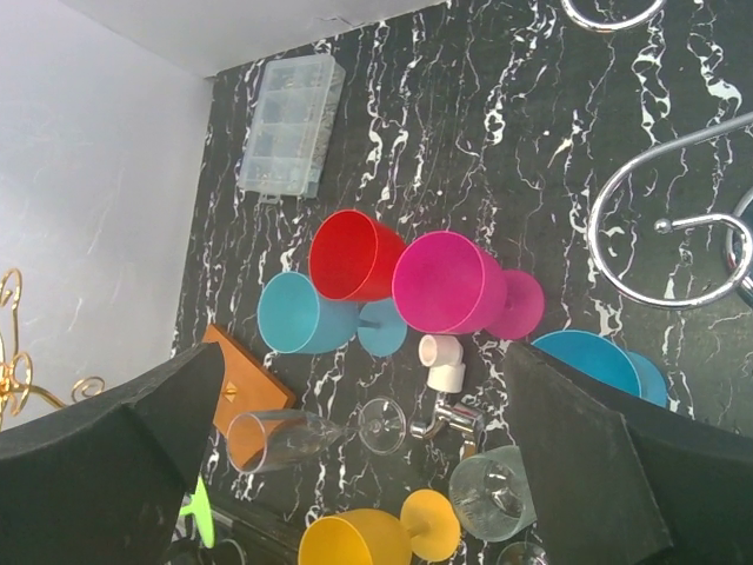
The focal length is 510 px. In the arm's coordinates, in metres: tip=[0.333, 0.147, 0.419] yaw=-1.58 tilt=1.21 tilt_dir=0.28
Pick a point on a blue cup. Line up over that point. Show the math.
Blue cup: at (290, 334)
Where the gripper would land: (630, 390)
Offset right in the picture ≈ -0.295 m
Offset up in the picture ≈ 0.063 m
Picture right, in the arm's axes = (cos(yaw), sin(yaw)) = (cos(-1.58), sin(-1.58)) = (-0.009, -1.000)
Picture up, in the arm's axes = (-sin(yaw), cos(yaw)) = (1.000, -0.009)
Move = offset right × picture right + offset up × picture up = -0.295 × (-0.009, -1.000) + 0.063 × (1.000, -0.009) = (0.066, 0.294) m
Goal = tip + move = (0.333, 0.147) + (0.066, 0.294) = (0.399, 0.441) m
Distance to move = √(0.066² + 0.294²) = 0.301 m
Lined up before moving (within 0.02 m)? 0.301 ≥ 0.02, so no
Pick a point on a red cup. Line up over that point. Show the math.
Red cup: at (355, 252)
Where the gripper would land: (630, 390)
Offset right in the picture ≈ -0.216 m
Offset up in the picture ≈ 0.141 m
Picture right, in the arm's axes = (cos(yaw), sin(yaw)) = (cos(-1.58), sin(-1.58)) = (-0.009, -1.000)
Picture up, in the arm's axes = (-sin(yaw), cos(yaw)) = (1.000, -0.009)
Move = offset right × picture right + offset up × picture up = -0.216 × (-0.009, -1.000) + 0.141 × (1.000, -0.009) = (0.143, 0.215) m
Goal = tip + move = (0.333, 0.147) + (0.143, 0.215) = (0.476, 0.362) m
Distance to move = √(0.143² + 0.215²) = 0.258 m
Lined up before moving (within 0.02 m)? 0.258 ≥ 0.02, so no
